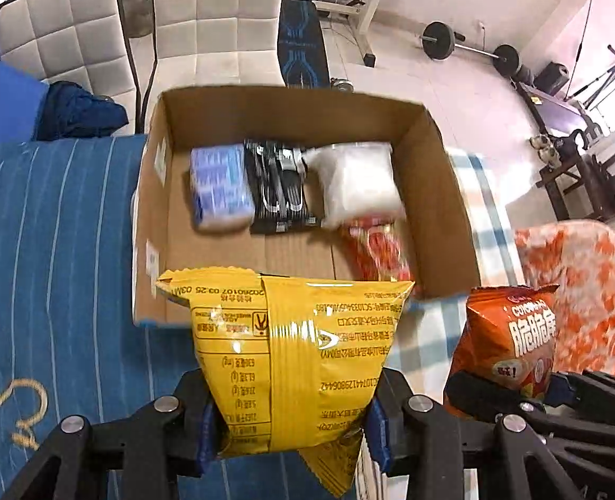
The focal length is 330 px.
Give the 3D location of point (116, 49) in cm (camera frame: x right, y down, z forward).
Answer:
(-50.7, -54.7, 64.0)

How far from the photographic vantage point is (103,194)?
1.165 ft

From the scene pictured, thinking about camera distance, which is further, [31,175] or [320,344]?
[31,175]

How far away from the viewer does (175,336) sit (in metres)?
0.321

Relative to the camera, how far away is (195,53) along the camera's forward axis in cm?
86.3

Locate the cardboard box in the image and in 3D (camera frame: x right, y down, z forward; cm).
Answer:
[447, 193], at (16.5, -6.6, 35.3)

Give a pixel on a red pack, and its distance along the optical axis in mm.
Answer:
(378, 252), 370 mm

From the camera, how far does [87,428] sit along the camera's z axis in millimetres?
61

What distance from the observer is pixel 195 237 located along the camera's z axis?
0.361 metres

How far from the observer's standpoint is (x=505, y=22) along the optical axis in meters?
1.743

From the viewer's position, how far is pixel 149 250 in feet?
0.927

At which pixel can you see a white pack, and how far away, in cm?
[357, 183], 36.7 cm

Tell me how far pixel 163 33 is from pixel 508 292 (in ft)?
3.507

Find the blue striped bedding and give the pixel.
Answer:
(14, 267)

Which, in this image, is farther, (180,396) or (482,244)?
(482,244)

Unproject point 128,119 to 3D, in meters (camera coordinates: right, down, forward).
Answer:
(-0.492, -0.365, 0.749)

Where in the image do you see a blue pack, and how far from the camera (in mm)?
[220,188], 346 mm

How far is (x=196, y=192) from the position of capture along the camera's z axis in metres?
0.348

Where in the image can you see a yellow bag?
(288, 357)

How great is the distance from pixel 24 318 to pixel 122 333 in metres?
0.143

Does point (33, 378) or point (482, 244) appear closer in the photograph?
point (33, 378)

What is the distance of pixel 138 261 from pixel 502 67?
3049 millimetres

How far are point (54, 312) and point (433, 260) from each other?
0.465m
